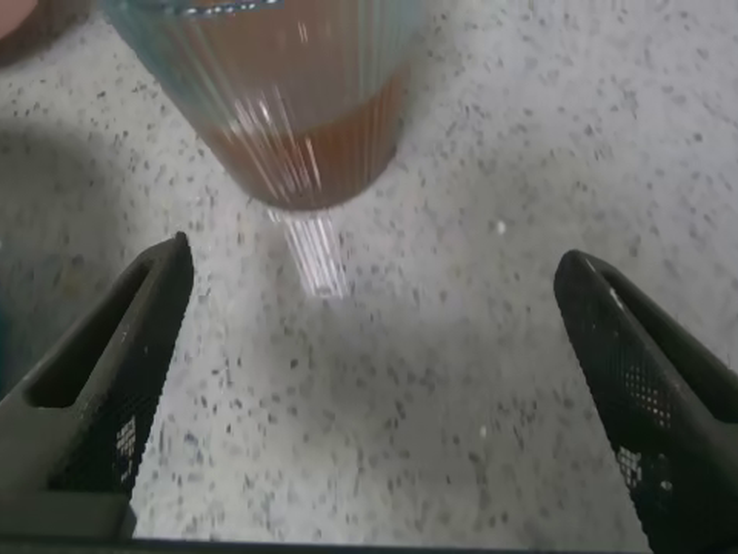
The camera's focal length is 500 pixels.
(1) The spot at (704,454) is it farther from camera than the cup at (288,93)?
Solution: no
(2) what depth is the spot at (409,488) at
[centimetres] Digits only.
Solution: 16.4
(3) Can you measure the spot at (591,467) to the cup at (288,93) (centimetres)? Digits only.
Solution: 14.6
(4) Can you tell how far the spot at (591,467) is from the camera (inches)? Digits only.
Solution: 6.5
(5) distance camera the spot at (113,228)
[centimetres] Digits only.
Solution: 19.3
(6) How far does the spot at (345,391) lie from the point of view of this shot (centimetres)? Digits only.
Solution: 17.3
